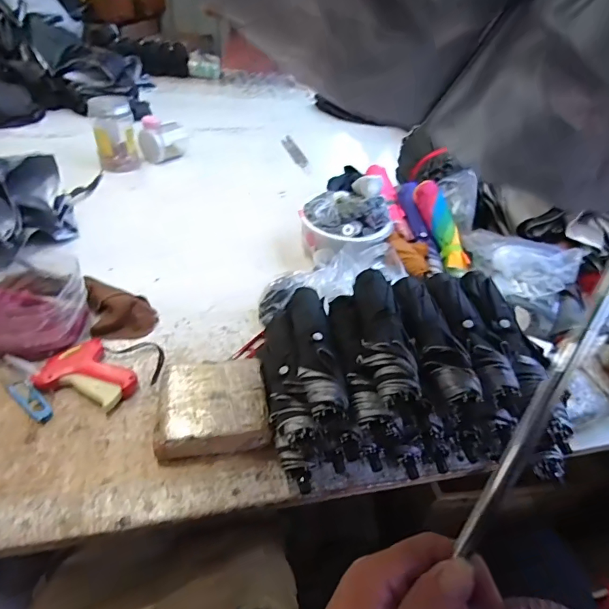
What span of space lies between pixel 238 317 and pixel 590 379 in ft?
1.89

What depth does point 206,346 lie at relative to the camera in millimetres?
707

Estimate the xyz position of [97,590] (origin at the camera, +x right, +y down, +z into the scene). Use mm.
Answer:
(-324, 447, 673)

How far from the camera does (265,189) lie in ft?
3.81

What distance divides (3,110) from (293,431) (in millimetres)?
1279

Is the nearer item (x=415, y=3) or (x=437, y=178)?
(x=415, y=3)

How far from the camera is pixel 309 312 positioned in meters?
0.58

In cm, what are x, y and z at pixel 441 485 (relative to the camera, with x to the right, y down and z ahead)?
(32.6, 43.3, 101.3)

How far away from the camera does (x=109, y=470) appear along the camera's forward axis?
532mm

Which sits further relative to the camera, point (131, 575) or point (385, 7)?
point (131, 575)

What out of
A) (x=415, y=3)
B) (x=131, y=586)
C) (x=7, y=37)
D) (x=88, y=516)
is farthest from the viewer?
(x=7, y=37)

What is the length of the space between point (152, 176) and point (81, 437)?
0.80 metres

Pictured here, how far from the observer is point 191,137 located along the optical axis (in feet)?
4.43

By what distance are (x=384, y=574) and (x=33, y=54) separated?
171.0cm

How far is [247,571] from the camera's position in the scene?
0.75 metres

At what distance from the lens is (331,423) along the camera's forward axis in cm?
48.4

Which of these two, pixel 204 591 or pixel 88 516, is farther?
pixel 204 591

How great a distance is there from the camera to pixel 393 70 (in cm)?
49.3

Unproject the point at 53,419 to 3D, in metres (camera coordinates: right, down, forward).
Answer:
(-0.329, 0.152, 0.577)

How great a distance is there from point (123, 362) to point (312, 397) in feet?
1.06

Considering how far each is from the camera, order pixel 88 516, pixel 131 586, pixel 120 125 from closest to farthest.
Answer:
pixel 88 516 < pixel 131 586 < pixel 120 125

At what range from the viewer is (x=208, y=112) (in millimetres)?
1572

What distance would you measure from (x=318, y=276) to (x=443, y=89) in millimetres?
339
